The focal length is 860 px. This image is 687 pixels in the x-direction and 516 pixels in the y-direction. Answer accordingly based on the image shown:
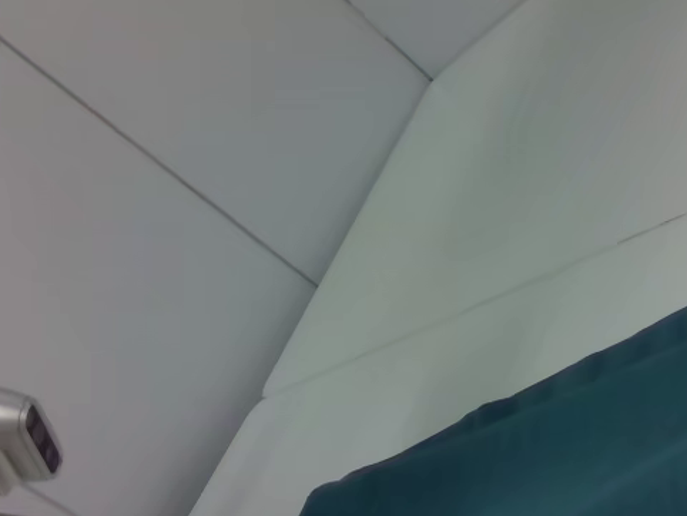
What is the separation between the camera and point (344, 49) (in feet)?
4.188

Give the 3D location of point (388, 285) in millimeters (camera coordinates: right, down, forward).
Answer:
(47, 29, 894)

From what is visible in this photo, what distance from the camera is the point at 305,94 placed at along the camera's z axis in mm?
1228

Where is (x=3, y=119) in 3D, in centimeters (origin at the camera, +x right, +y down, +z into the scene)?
(-39.0, -15.9, 102.6)

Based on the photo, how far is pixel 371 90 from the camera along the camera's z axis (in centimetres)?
128.2

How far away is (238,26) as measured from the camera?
3.941 ft

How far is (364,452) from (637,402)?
0.285 meters

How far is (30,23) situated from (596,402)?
0.863 metres

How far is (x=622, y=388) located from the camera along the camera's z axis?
1.499 ft

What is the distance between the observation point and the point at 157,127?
111.2 centimetres

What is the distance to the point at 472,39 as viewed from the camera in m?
1.259

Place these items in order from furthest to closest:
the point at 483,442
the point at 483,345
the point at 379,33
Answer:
the point at 379,33
the point at 483,345
the point at 483,442

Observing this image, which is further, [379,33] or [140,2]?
[379,33]

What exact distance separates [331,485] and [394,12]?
32.26 inches

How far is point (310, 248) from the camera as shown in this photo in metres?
1.172

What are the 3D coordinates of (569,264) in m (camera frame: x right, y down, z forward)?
(0.157, 0.004, 0.596)

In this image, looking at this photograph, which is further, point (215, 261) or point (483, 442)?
point (215, 261)

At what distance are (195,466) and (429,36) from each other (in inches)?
27.45

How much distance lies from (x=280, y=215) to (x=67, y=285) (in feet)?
0.954

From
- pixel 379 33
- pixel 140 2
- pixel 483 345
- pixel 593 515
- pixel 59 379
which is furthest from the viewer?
pixel 379 33

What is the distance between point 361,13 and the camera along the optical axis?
4.264 ft

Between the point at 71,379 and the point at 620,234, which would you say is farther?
the point at 71,379

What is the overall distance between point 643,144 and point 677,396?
26.2 cm
